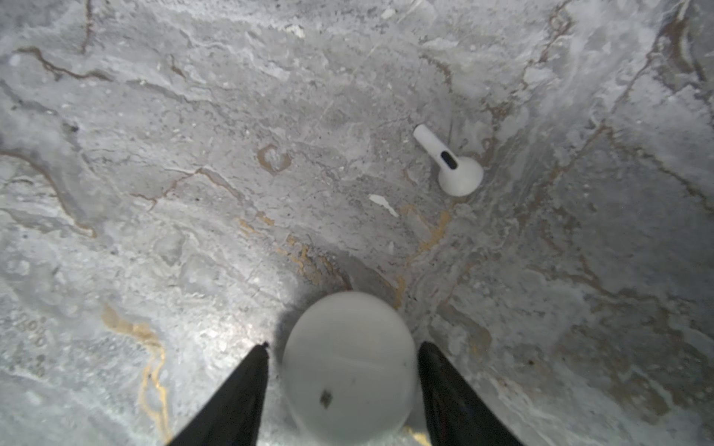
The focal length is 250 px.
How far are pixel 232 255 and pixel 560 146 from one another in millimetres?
146

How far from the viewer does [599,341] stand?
103 millimetres

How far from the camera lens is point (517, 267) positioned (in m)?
0.105

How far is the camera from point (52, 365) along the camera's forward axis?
0.106 meters

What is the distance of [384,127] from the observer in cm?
10.7

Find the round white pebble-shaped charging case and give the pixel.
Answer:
(347, 367)

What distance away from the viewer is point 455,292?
0.343 feet

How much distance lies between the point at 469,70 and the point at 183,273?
5.81 inches

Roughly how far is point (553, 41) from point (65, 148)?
0.714 ft

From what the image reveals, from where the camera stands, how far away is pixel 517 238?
4.13 inches

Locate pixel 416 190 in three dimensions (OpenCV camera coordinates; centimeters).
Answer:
(3.1, -1.0, 10.6)

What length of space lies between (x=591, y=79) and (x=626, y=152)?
0.033 metres

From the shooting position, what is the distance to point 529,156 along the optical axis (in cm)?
10.6

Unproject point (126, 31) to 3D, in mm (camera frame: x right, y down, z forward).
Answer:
(-97, -77, 111)

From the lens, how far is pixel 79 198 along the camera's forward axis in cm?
10.8
